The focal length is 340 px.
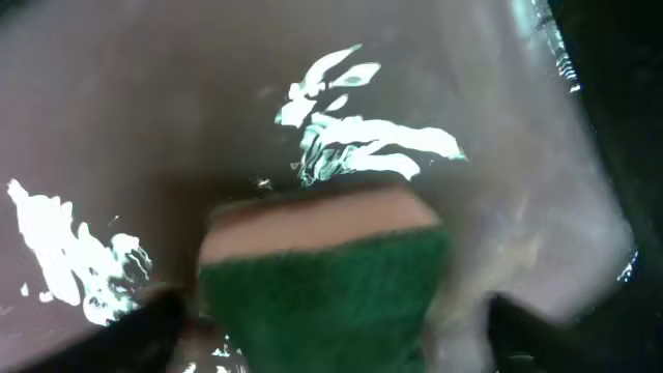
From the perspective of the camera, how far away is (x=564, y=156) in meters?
0.10

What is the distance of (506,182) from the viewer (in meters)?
0.10

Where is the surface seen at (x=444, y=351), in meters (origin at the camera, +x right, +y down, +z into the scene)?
(0.040, 0.058, 0.118)

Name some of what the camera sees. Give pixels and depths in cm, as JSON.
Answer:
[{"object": "green-and-tan sponge", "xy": [322, 275], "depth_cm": 7.1}]

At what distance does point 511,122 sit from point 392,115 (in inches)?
1.46

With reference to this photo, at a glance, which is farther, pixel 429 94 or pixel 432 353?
pixel 432 353

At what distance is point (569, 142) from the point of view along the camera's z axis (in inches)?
4.08

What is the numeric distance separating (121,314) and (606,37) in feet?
0.48

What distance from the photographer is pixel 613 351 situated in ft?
0.37

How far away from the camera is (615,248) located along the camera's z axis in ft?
0.39

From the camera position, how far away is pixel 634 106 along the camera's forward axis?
0.09 meters

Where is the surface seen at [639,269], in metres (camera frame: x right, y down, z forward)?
(0.110, 0.029, 0.119)

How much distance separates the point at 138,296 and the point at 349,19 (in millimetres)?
93

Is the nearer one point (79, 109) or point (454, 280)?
point (79, 109)

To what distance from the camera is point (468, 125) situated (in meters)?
0.10

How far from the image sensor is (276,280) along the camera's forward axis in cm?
7.1

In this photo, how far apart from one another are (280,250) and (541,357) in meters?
0.06
